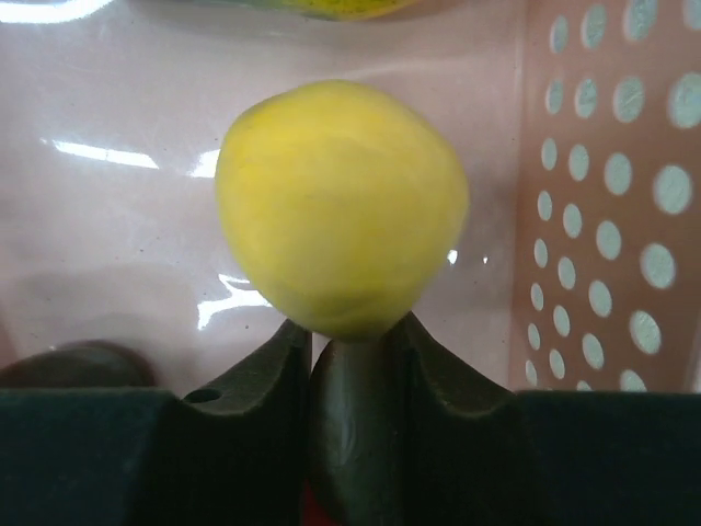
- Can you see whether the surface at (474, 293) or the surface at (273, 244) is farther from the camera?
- That would be the surface at (474, 293).
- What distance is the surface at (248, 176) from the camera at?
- Somewhere near 95 mm.
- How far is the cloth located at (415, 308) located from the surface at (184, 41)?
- I don't see the cloth anywhere in the frame.
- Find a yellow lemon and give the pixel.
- (342, 207)
